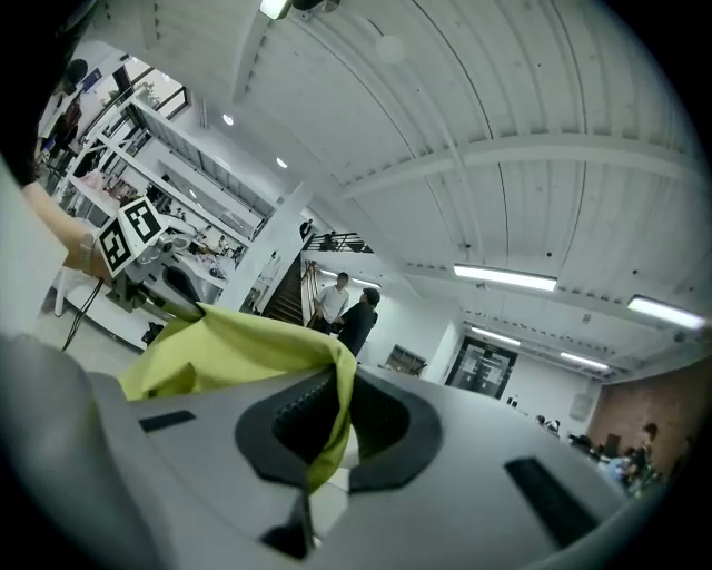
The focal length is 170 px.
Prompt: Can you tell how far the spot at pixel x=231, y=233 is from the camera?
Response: The spot at pixel x=231, y=233 sits about 115.6 cm away.

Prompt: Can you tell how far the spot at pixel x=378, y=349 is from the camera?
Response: The spot at pixel x=378, y=349 sits about 403.9 cm away.

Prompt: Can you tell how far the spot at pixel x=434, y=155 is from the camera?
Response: The spot at pixel x=434, y=155 sits about 110.3 cm away.

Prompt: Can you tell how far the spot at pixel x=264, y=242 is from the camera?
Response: The spot at pixel x=264, y=242 sits about 171.0 cm away.

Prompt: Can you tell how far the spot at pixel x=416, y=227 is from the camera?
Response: The spot at pixel x=416, y=227 sits about 217.5 cm away.

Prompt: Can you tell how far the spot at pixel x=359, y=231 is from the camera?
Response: The spot at pixel x=359, y=231 sits about 254.7 cm away.

